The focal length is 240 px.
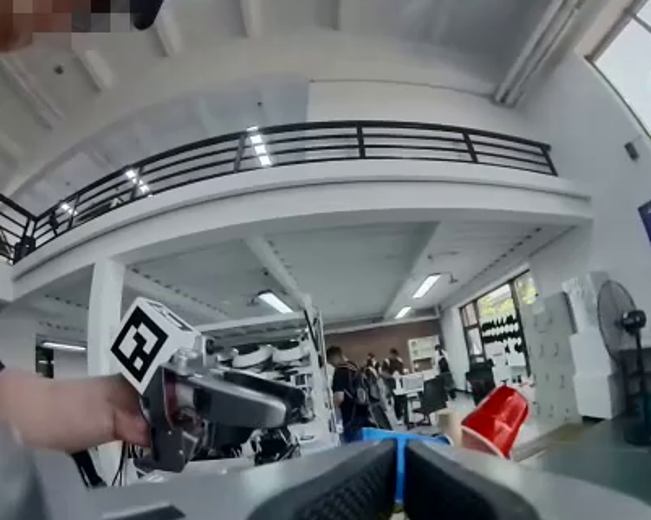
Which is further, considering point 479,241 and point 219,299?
point 219,299

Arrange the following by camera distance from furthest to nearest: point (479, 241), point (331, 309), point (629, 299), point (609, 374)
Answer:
1. point (331, 309)
2. point (479, 241)
3. point (629, 299)
4. point (609, 374)

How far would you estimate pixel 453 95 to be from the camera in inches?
126.52

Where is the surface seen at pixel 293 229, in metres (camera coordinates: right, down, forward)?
(-0.292, -0.269, 2.319)

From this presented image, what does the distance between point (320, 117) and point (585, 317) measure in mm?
3990

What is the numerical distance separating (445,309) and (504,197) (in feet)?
12.664

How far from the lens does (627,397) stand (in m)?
0.923

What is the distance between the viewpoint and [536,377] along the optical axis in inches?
89.21

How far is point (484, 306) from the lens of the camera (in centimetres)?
453.4

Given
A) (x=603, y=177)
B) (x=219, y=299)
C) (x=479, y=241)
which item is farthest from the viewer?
(x=219, y=299)

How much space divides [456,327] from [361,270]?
2875 millimetres

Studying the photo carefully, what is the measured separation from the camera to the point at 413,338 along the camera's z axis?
524.8 centimetres

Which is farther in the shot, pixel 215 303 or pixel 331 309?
pixel 331 309

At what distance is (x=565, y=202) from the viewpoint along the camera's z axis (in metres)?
1.949

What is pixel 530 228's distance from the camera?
9.044ft

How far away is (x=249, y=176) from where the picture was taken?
2.257m

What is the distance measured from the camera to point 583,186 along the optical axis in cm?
194.9

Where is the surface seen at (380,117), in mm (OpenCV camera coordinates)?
(590, -1823, 2986)

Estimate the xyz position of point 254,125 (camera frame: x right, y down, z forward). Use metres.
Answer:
(-1.556, -2.750, 5.154)

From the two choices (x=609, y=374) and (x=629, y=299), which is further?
(x=629, y=299)

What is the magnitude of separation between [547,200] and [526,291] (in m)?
2.185

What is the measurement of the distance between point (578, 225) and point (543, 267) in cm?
90.2

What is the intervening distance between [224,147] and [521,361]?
18.902 feet
